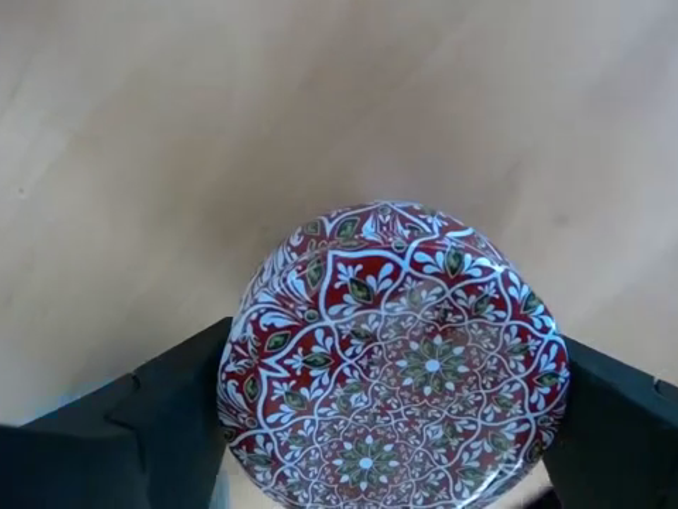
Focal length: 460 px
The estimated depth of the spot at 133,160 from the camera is 4 in.
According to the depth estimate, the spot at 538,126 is 4 in from the camera.
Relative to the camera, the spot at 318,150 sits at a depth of 4 in.
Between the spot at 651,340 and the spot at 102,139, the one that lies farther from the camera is the spot at 651,340.
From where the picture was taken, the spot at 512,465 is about 3 in away.
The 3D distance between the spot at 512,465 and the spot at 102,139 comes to 4 in.
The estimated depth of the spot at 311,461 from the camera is 3 in.
